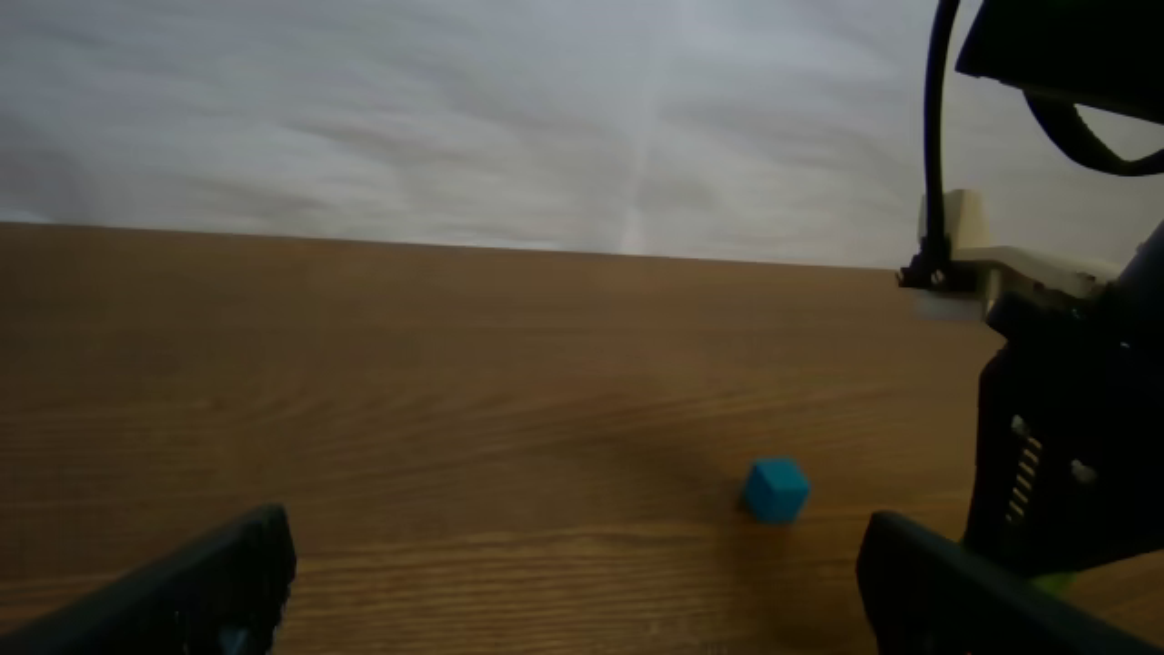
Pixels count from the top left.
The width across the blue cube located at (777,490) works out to 39 mm.
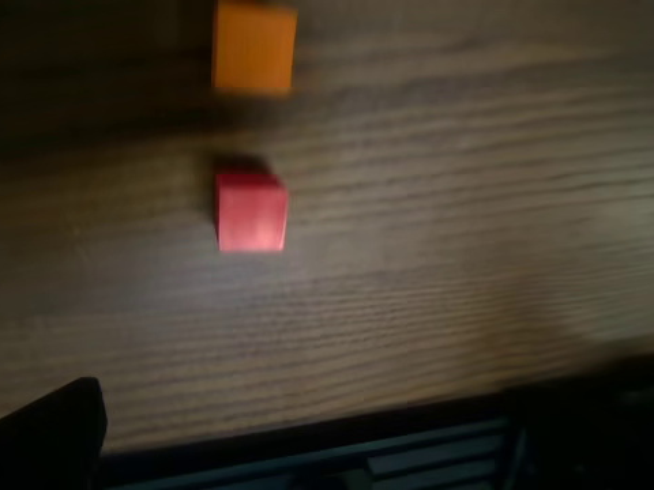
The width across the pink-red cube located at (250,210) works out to 26 mm.
